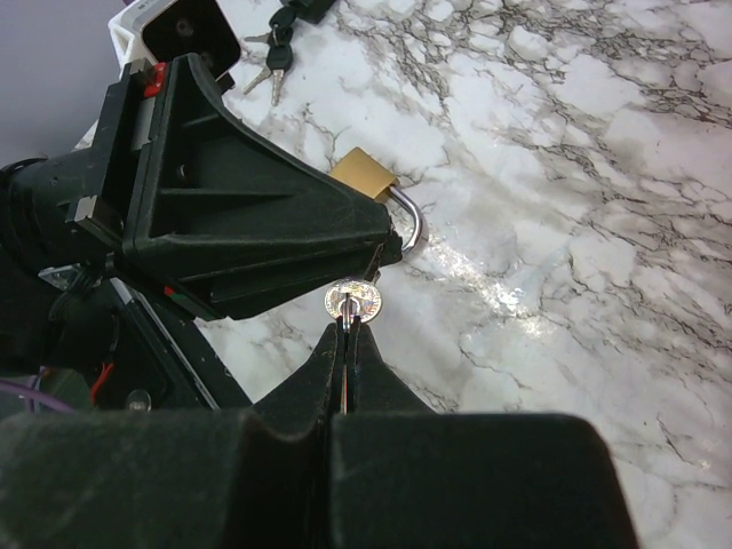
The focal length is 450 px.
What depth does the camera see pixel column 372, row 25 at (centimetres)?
42
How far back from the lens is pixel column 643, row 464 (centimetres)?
26
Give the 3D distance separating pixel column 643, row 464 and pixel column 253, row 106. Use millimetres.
440
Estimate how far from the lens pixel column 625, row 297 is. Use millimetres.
287
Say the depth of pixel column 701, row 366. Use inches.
10
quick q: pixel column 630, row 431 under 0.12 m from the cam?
No.
